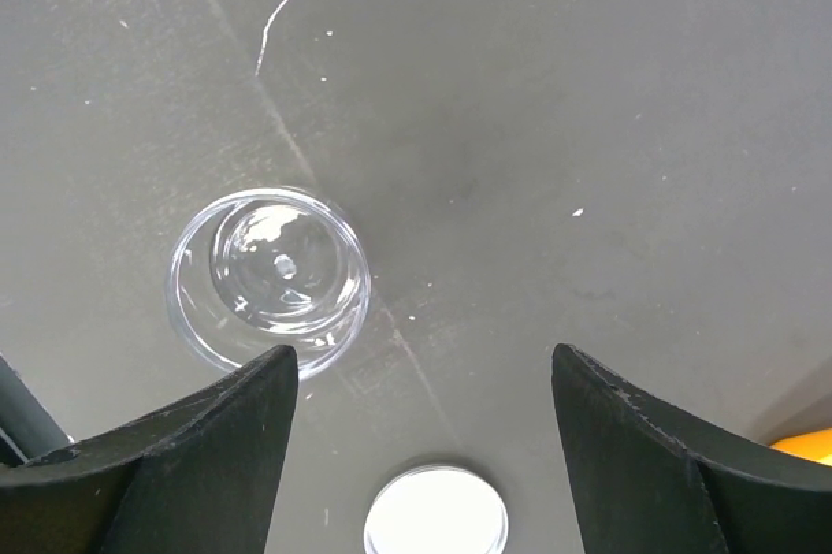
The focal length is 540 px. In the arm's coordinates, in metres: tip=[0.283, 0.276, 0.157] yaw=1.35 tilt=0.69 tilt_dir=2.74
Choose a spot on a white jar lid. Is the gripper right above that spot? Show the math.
White jar lid: pixel (435, 525)
Going straight down, the gripper lands at: (388, 270)
Offset right in the image ≈ 0.027 m
Offset up in the image ≈ -0.159 m
Image right, in the arm's axes = (cos(yaw), sin(yaw)) = (cos(1.35), sin(1.35)) = (0.219, 0.976)
Image up, in the arm's axes = (-sin(yaw), cos(yaw)) = (-0.976, 0.219)
Move = offset right × image right + offset up × image up = 0.027 × (0.219, 0.976) + (-0.159) × (-0.976, 0.219) = (0.161, -0.008) m
Target = tip + move = (0.283, 0.276) + (0.161, -0.008) = (0.444, 0.268) m
Distance to move = √(0.161² + (-0.008)²) = 0.161 m
Lined up (within 0.02 m)? 0.161 ≥ 0.02, so no
